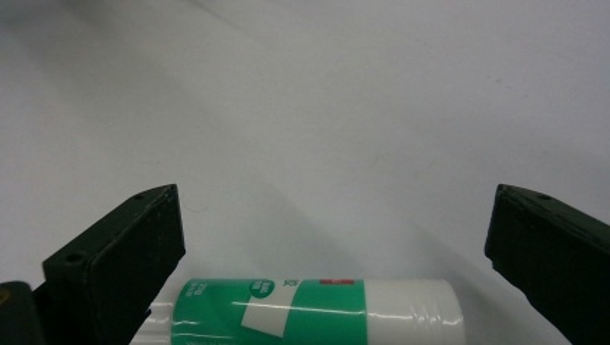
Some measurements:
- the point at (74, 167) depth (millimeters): 161
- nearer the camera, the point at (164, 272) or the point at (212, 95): point at (164, 272)
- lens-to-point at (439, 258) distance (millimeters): 118
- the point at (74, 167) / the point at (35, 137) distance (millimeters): 40
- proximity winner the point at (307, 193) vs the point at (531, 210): point at (531, 210)
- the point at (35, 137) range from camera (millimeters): 176
